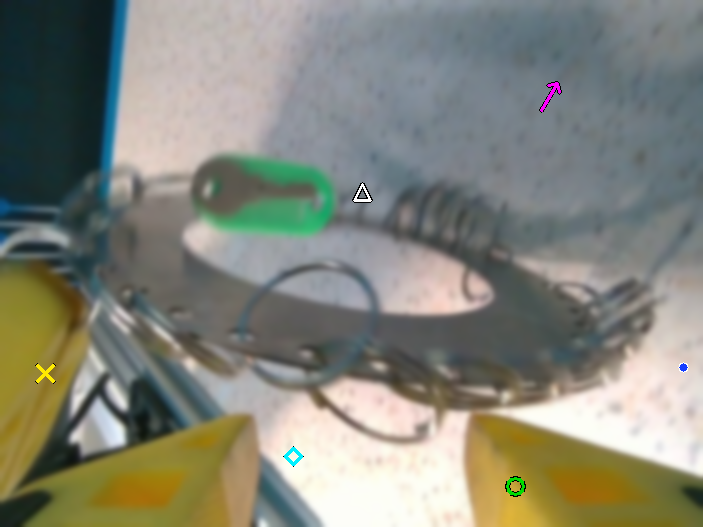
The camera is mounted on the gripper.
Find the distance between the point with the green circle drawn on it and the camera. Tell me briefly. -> Roughly 0.067 metres from the viewpoint.
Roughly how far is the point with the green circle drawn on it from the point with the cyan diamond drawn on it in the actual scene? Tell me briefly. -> About 0.235 metres apart.
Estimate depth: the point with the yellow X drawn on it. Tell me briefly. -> 0.098 metres or so.
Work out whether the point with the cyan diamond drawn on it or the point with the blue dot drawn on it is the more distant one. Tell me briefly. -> It's the point with the cyan diamond drawn on it.
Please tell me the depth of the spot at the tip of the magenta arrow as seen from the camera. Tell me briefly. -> Somewhere near 0.166 metres.
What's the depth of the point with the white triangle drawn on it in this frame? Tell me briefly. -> About 0.236 metres from the camera.
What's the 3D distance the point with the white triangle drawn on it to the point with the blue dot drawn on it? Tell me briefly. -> 0.147 metres
